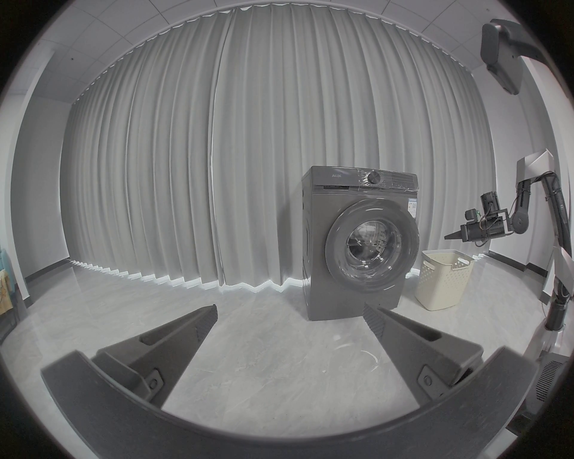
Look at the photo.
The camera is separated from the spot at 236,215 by 110.0cm.
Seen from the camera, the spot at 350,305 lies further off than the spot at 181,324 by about 73.3cm.
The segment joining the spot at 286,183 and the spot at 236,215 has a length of 43.4cm.
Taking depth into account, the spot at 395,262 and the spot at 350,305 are 35.1cm apart.
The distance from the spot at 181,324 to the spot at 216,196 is 111.4cm.
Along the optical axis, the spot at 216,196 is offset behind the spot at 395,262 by 31.9cm.
